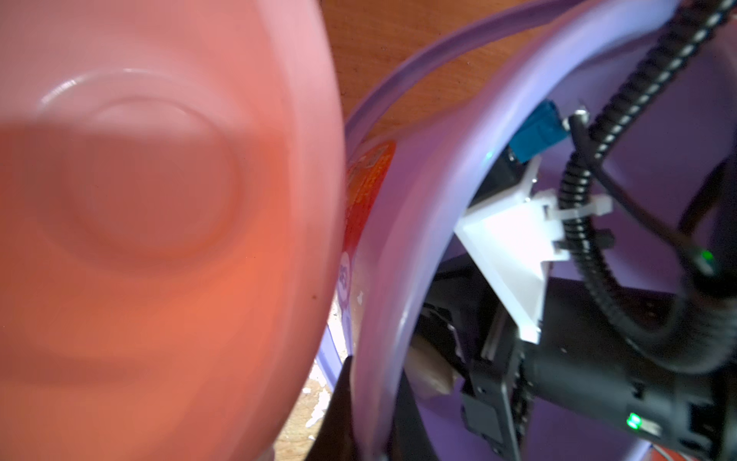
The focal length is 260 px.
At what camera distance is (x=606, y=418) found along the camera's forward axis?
0.393 feet

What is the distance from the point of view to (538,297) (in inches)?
4.43

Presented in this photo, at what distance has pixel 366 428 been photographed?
6.5 centimetres

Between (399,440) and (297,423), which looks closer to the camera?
(399,440)

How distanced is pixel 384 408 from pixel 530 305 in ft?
0.27

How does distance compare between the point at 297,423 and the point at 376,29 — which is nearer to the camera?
the point at 376,29

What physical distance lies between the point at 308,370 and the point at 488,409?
0.11 m

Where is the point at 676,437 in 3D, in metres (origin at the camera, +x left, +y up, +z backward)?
(-0.122, -0.081, -0.104)

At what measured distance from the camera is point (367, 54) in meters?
0.24

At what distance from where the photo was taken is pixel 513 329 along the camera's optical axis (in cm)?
12.9

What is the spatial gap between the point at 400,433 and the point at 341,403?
18 mm

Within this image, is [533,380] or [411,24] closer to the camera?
[533,380]

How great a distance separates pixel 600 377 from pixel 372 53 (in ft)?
0.88

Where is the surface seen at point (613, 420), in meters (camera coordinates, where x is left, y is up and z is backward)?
(-0.110, -0.084, -0.117)

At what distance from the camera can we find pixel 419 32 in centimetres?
25.2

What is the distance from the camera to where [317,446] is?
0.06 metres

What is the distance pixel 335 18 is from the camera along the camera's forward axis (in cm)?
22.6
